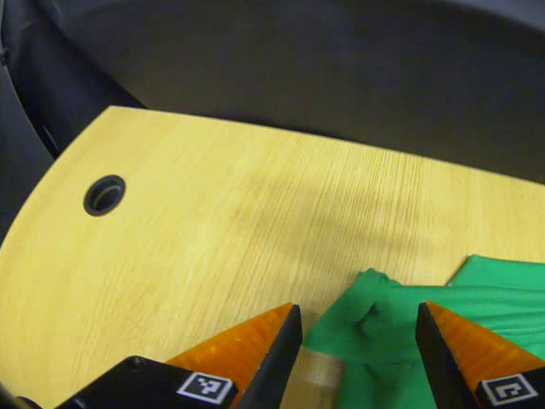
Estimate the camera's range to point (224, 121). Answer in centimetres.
32.7 cm
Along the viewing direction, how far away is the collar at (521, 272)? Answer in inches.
6.6 in
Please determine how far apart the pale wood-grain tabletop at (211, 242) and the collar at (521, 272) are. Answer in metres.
0.250 m
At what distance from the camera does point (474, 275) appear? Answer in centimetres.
18.0 cm
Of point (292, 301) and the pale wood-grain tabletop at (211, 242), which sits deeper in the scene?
the pale wood-grain tabletop at (211, 242)
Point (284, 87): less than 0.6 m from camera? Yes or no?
yes
